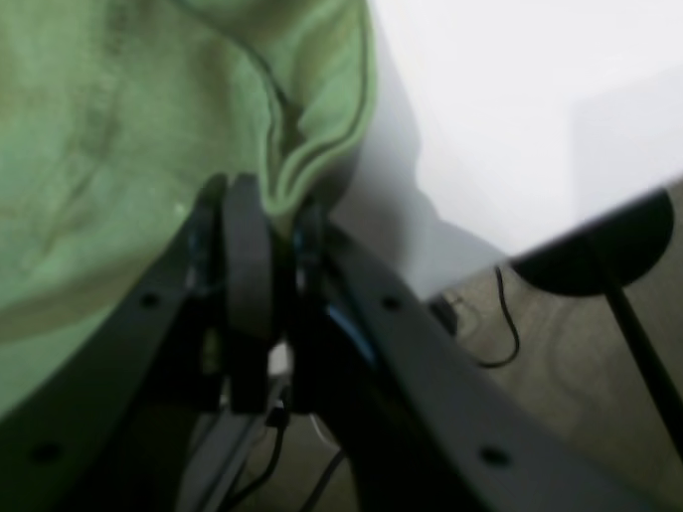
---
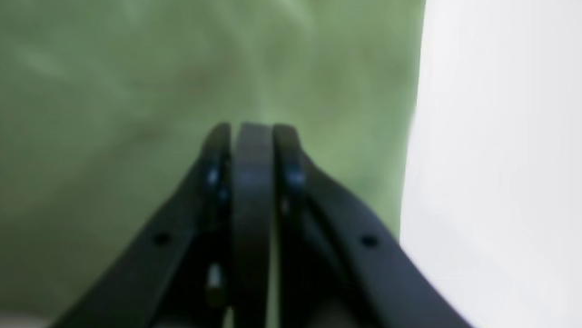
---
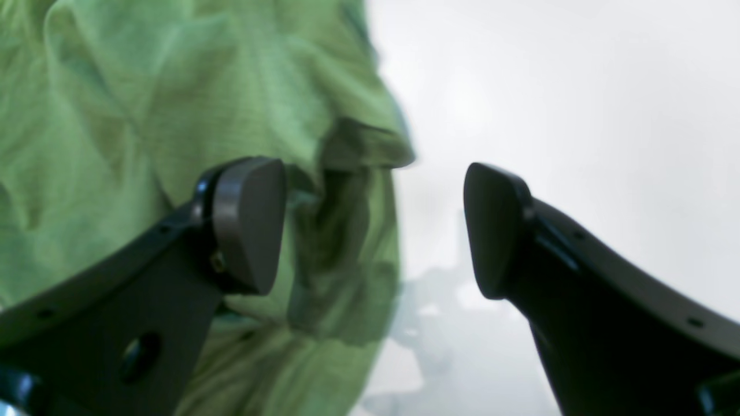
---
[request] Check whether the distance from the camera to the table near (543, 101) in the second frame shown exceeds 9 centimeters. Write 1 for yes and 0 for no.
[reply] 1
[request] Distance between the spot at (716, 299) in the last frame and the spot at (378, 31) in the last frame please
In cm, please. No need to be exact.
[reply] About 24 centimeters.
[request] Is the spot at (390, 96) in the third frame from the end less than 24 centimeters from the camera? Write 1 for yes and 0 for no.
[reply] 1
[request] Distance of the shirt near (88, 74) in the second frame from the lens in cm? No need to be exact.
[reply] About 17 centimeters.
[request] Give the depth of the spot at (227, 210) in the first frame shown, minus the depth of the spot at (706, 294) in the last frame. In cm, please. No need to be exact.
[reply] -7 centimeters.
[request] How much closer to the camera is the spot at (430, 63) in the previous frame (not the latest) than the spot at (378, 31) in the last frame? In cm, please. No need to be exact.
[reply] 3 centimeters.
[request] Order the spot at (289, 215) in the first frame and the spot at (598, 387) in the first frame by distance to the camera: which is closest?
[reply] The spot at (289, 215) in the first frame.
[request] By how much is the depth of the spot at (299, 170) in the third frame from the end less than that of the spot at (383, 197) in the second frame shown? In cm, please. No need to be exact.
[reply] 6 centimeters.
